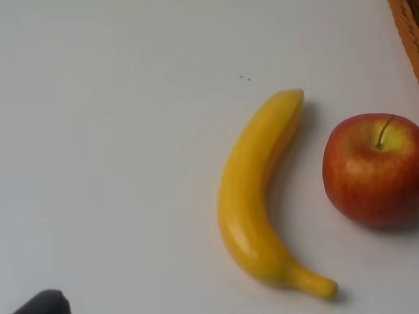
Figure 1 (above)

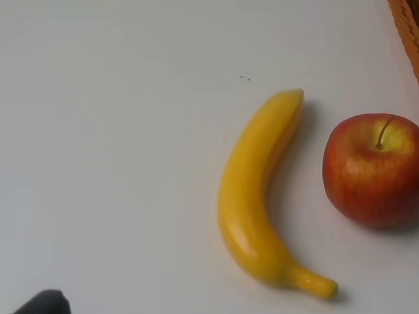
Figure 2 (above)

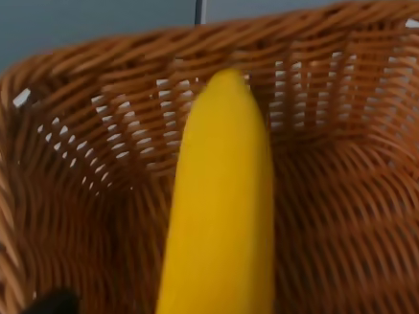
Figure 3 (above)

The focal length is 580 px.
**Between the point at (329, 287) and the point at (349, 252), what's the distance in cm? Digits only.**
1.7

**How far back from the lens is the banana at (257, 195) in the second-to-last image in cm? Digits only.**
42.6

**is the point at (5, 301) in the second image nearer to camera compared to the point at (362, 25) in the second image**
Yes

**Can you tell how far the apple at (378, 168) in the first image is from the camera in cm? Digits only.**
38.4

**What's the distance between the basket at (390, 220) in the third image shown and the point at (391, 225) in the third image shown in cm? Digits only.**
0.2

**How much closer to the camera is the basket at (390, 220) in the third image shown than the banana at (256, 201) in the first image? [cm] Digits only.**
19.4

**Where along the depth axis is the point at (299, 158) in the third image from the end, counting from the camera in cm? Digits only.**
48.0

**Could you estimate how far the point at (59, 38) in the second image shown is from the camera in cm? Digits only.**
58.7

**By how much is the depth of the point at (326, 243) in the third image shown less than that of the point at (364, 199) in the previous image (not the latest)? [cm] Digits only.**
17.2

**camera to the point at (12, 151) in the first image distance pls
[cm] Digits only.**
49.8

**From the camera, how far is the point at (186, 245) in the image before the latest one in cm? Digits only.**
43.5

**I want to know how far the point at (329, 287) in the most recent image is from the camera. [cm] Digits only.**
21.3

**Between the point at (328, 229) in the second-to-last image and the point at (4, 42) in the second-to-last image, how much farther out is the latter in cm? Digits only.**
14.9

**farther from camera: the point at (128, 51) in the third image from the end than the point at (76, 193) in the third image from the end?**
Yes

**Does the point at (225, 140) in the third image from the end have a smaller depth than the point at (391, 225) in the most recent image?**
No

